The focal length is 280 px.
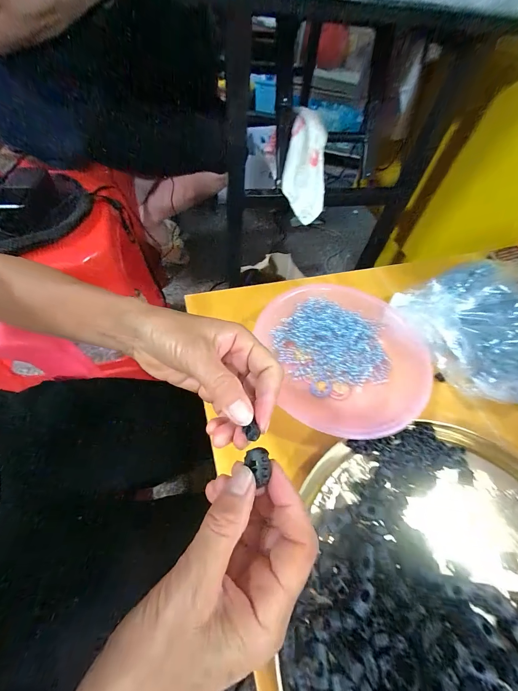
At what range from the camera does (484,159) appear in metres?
0.625

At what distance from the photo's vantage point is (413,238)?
85.1 centimetres

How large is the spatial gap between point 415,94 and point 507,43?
0.578ft

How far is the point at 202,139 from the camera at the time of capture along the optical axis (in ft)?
2.632

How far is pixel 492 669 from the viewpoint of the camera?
19.1 centimetres

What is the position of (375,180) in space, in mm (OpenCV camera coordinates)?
(347, -493, 834)

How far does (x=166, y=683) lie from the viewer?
11.6cm

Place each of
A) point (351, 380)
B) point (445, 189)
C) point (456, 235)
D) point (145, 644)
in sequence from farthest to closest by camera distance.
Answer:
point (456, 235) → point (445, 189) → point (351, 380) → point (145, 644)

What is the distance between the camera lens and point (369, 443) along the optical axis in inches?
10.90

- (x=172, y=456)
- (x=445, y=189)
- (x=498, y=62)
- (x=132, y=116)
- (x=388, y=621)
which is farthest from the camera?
(x=445, y=189)

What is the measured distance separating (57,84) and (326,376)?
0.745 metres

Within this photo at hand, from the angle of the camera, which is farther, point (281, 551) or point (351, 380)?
point (351, 380)

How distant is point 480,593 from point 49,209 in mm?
733

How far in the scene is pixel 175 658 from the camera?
0.119m

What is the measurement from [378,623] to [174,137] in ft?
3.292

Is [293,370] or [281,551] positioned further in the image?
[293,370]

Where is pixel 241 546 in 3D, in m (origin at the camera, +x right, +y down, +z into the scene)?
(-0.011, 0.125, 0.173)

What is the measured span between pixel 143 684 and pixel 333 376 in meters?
0.264

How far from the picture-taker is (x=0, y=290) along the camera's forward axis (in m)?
0.261

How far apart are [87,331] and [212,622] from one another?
8.65 inches

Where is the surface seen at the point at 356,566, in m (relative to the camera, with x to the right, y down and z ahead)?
(0.076, 0.172, 0.217)

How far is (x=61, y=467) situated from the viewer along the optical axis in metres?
0.361

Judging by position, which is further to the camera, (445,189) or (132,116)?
(445,189)
